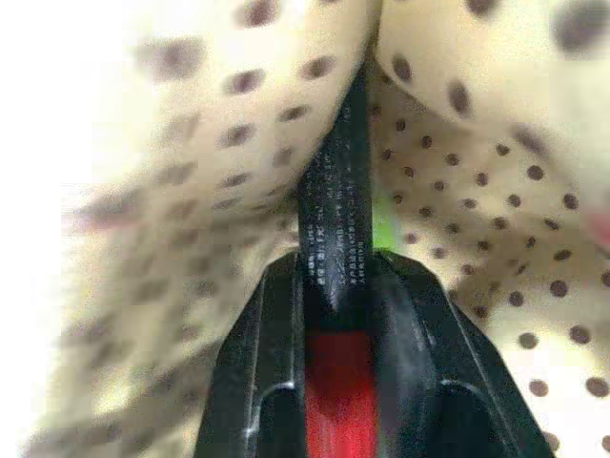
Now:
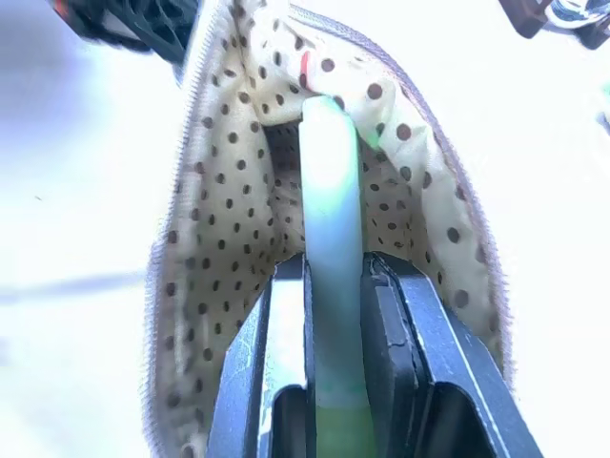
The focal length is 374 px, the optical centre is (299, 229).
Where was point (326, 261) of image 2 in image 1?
moved
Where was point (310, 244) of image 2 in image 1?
moved
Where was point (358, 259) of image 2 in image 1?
moved
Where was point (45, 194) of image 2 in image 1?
out of view
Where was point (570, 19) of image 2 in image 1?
out of view
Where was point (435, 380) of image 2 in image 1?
on the gripper
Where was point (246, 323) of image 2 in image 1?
on the gripper
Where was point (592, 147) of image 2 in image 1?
out of view
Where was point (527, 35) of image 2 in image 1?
out of view
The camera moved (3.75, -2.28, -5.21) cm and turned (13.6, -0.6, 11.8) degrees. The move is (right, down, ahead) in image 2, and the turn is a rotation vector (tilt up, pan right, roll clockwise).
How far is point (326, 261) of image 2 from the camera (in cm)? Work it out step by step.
In image 1: it moved, so can't triangulate
Estimated depth ≈ 9.0 cm
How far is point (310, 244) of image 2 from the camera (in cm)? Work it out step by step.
In image 1: it moved, so can't triangulate
Estimated depth ≈ 9.1 cm
